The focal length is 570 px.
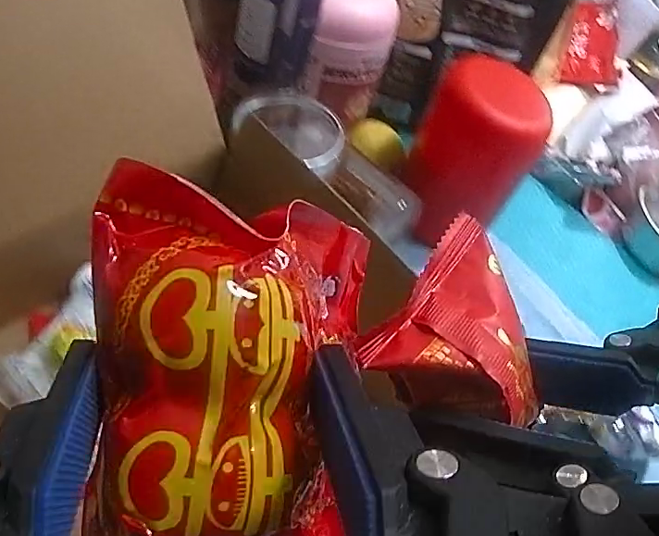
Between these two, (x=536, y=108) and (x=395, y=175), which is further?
(x=395, y=175)

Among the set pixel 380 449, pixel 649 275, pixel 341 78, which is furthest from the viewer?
pixel 649 275

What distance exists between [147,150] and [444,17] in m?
0.310

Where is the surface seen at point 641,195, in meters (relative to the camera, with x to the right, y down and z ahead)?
(0.343, -0.066, 0.547)

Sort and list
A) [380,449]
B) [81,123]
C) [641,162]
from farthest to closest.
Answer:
[641,162] > [81,123] > [380,449]

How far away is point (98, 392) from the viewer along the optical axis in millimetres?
102

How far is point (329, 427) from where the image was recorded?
0.327 feet

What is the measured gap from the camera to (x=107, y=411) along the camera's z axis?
0.100 metres

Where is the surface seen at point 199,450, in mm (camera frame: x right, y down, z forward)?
(-21, 32, 93)

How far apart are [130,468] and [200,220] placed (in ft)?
0.162

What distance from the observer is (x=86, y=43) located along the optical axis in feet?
0.945

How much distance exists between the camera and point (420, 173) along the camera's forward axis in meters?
0.466

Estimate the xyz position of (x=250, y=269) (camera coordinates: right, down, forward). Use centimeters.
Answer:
(-1.4, 0.0, 10.4)

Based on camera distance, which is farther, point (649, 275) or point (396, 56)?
point (649, 275)

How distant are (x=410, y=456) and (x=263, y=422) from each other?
0.028m

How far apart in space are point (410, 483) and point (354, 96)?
445 millimetres

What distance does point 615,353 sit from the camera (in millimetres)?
143

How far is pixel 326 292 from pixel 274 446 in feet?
0.160

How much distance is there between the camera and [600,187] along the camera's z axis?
24.79 inches

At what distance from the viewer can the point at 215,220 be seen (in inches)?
4.31

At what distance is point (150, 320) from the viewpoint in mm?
96

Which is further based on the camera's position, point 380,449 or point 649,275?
point 649,275

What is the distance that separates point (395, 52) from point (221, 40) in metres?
0.177
